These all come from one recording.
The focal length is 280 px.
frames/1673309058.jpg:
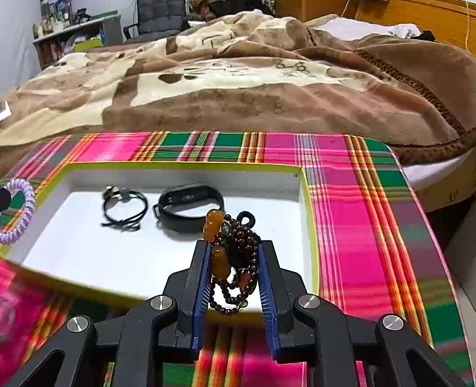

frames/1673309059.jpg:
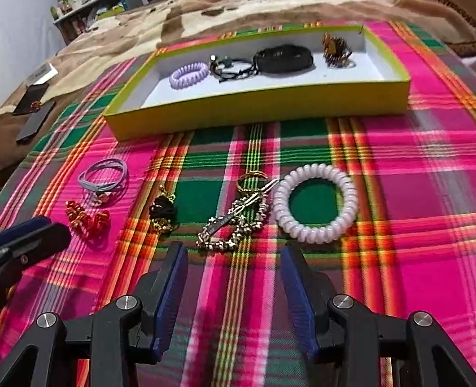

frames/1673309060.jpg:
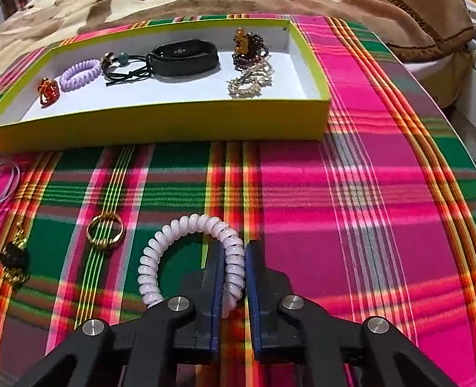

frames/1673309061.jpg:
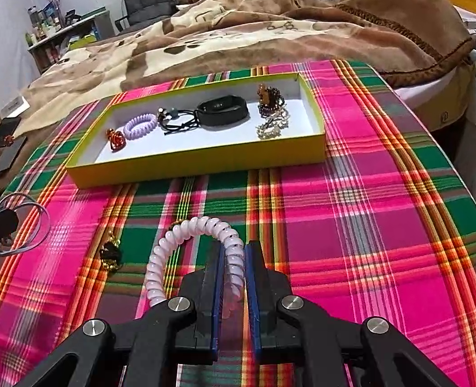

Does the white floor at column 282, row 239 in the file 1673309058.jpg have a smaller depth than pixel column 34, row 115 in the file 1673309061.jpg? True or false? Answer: True.
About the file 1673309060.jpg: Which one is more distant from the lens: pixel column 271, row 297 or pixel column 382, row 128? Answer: pixel column 382, row 128
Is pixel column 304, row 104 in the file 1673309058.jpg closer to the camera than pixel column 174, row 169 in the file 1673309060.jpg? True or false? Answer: False.
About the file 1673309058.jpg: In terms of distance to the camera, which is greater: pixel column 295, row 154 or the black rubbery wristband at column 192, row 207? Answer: pixel column 295, row 154
